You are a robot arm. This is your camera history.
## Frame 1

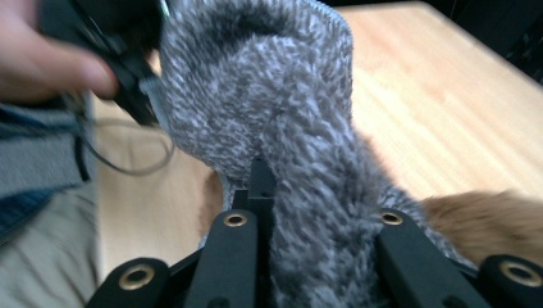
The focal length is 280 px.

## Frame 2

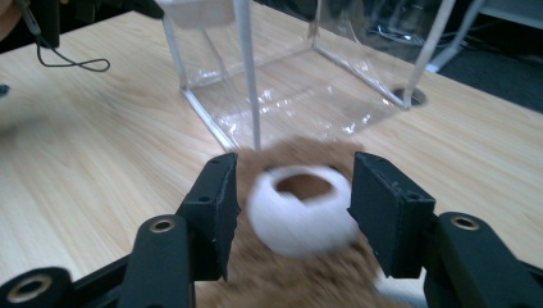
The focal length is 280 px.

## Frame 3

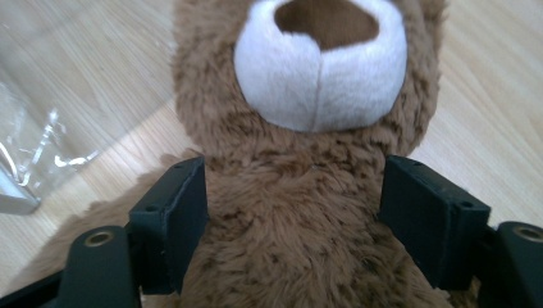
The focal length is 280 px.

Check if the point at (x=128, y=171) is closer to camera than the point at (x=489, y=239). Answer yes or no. No
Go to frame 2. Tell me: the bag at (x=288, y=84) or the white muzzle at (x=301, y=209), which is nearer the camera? white muzzle
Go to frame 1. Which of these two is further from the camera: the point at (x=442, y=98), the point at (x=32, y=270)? point at (x=442, y=98)
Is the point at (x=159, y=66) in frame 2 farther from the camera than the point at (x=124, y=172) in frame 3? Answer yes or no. Yes
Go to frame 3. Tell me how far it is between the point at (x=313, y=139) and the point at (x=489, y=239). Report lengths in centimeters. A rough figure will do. 6
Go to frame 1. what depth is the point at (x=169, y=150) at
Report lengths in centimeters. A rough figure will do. 27
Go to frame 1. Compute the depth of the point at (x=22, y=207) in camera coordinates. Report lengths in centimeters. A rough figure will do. 29
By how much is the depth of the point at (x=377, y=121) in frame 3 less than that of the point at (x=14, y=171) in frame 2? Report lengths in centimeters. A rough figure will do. 20
